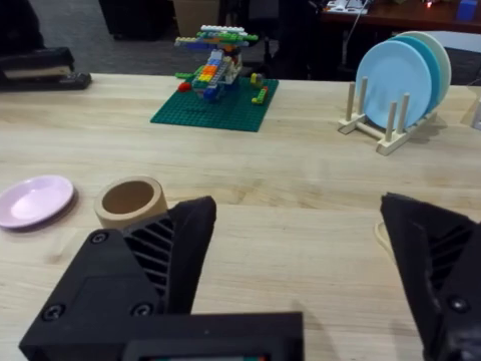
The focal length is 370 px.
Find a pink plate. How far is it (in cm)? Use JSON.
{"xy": [36, 199], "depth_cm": 40.4}
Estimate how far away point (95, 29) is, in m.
2.672
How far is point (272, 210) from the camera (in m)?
0.401
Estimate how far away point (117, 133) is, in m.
0.509
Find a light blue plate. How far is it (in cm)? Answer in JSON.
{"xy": [393, 65], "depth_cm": 47.7}
